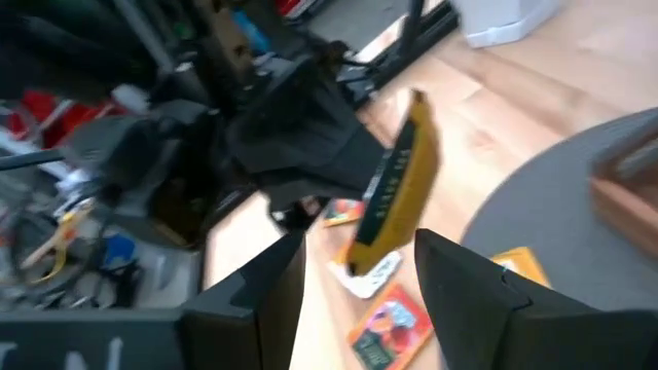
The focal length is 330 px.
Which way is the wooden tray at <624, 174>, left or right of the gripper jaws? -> right
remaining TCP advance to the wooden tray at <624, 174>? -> about 4.8 inches
